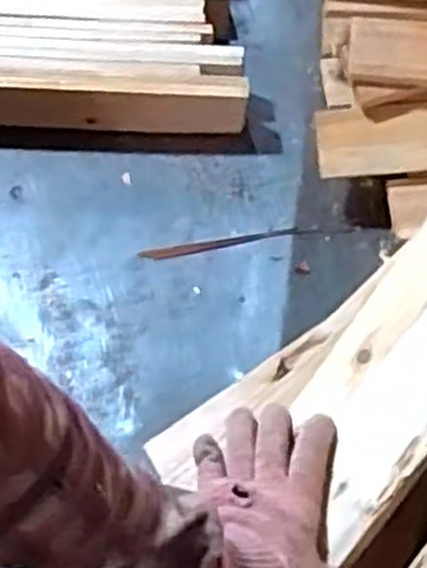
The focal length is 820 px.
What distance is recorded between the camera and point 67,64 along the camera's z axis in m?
0.826

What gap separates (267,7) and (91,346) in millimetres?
505

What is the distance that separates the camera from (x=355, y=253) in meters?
0.813

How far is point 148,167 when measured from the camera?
861 millimetres

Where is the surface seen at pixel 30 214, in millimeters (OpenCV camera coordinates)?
(-188, -72, 824)

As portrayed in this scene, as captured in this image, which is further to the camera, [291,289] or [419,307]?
[291,289]

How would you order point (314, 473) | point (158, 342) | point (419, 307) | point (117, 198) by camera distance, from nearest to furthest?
point (314, 473) < point (419, 307) < point (158, 342) < point (117, 198)

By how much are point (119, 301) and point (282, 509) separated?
0.918ft

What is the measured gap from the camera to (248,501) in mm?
577

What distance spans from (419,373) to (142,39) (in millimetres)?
458

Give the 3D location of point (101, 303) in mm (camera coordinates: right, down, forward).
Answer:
(-106, 16, 776)

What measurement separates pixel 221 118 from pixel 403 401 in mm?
371

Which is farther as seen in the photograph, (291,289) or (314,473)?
(291,289)

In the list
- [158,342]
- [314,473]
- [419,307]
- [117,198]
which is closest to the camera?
[314,473]

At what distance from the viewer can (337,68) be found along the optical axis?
0.891 m

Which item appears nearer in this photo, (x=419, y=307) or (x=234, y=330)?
(x=419, y=307)

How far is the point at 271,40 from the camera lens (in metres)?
0.994

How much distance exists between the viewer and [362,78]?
774mm

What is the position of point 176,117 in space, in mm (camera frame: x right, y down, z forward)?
(-39, -177, 847)

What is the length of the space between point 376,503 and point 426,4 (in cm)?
47.9

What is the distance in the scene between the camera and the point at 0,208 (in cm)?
82.4

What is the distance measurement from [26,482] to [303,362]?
13.57 inches

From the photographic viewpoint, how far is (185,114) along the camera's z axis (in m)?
0.843
